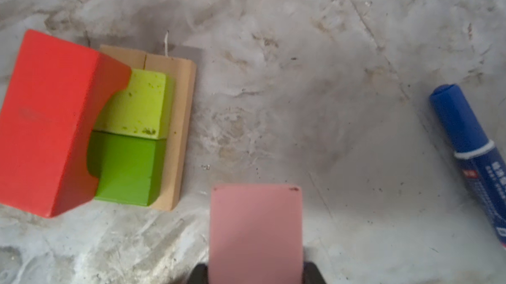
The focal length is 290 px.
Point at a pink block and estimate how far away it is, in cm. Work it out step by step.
Pixel: (257, 247)
Opposite edges: (208, 278), (301, 278)
Size in the image = 301 - 208 = 93 px
Real size ~ 2.8 cm
Depth = focal length * real size / size in the image = 290 * 2.8 / 93 = 8.7 cm
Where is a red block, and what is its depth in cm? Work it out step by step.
Pixel: (66, 79)
Opposite edges: (28, 211), (80, 46)
Size in the image = sqrt((80 - 28)**2 + (211 - 46)**2) = 173 px
Real size ~ 5.7 cm
Depth = focal length * real size / size in the image = 290 * 5.7 / 173 = 9.6 cm
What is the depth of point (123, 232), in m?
0.161
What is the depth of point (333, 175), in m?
0.164
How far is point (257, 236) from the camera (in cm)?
8.8
